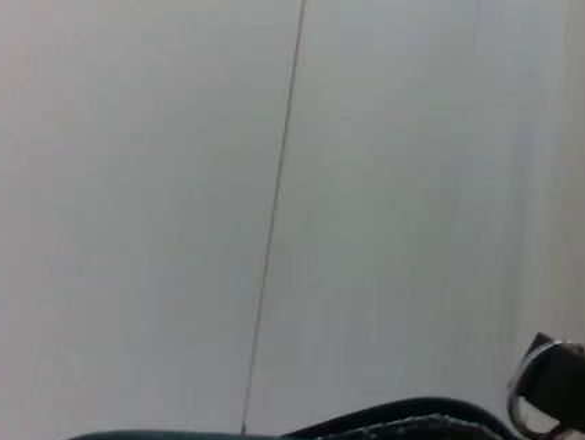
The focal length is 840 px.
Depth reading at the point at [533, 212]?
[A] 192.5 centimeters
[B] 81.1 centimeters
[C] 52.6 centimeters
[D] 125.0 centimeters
D
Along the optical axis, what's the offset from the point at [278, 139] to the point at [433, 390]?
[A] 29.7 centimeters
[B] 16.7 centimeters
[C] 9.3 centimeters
A
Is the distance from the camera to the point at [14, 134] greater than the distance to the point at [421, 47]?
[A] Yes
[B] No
B
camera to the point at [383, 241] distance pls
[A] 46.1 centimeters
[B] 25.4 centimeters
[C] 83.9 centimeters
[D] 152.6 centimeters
C
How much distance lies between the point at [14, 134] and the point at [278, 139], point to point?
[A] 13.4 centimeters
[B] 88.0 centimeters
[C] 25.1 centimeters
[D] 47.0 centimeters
C
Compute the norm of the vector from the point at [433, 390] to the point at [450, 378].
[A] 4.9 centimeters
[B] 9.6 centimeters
A
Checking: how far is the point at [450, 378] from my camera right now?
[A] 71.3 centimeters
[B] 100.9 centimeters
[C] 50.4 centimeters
B
